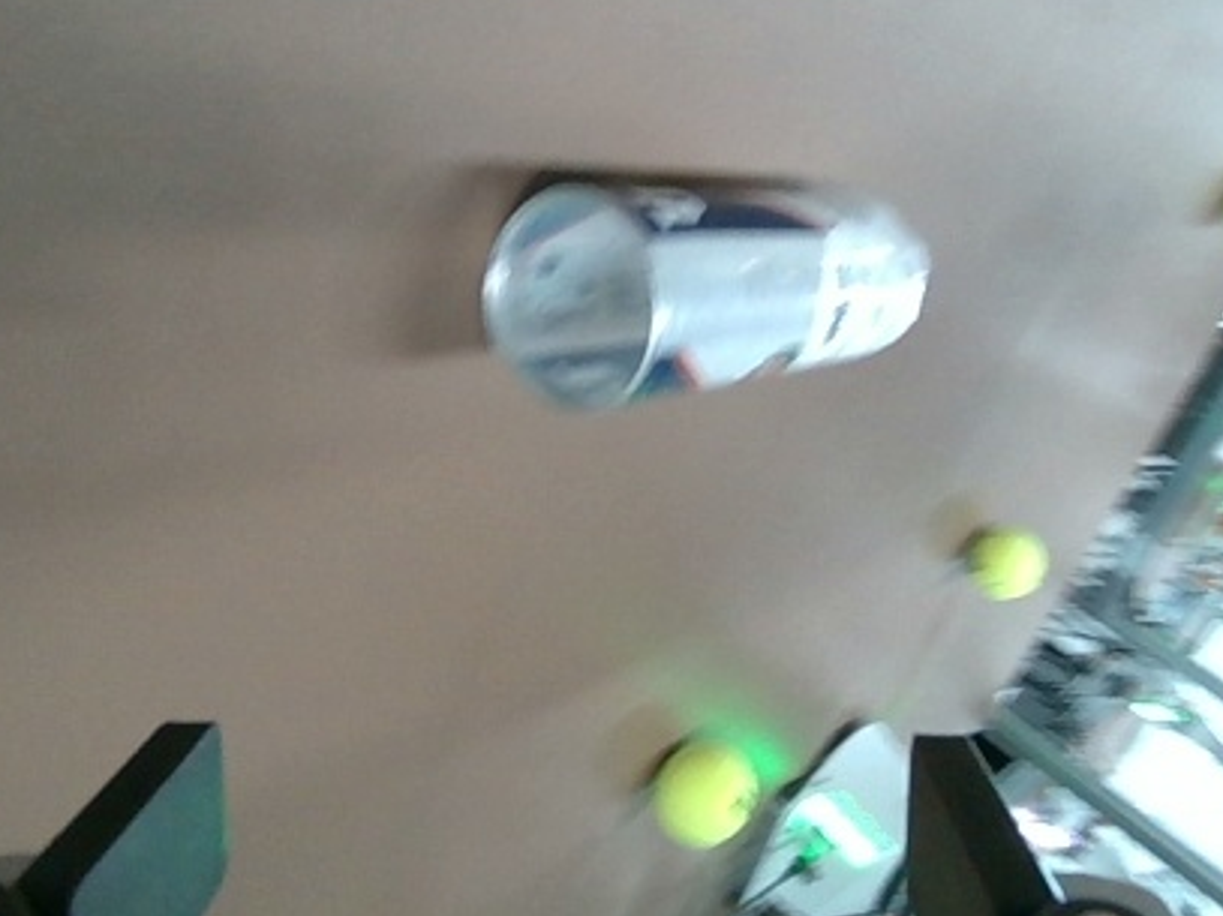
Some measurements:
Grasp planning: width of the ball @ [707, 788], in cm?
Something like 7.0 cm.
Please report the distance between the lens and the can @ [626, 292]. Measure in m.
It's roughly 0.384 m from the lens.
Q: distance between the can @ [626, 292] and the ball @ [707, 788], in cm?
It's about 50.5 cm.
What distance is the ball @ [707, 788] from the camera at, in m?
Its depth is about 0.779 m.
